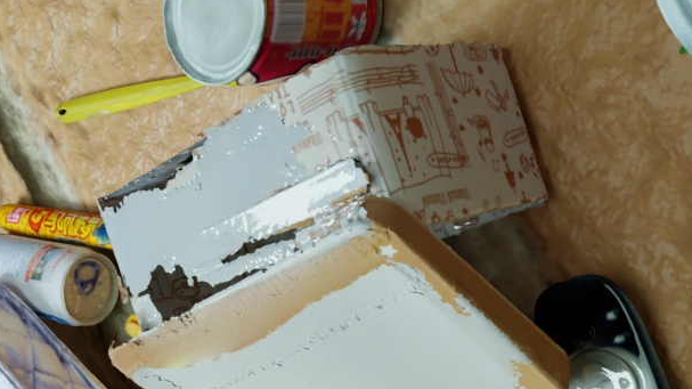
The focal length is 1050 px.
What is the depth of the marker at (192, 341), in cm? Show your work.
Edge pixels: (117, 369), (236, 324)
Real size parallel to the image plane ≈ 8.0 cm
Size in the image = sqrt((236 - 117)^2 + (369 - 324)^2) = 127 px
Depth = focal length * real size / size in the image = 1050 * 8.0 / 127 = 66.1 cm
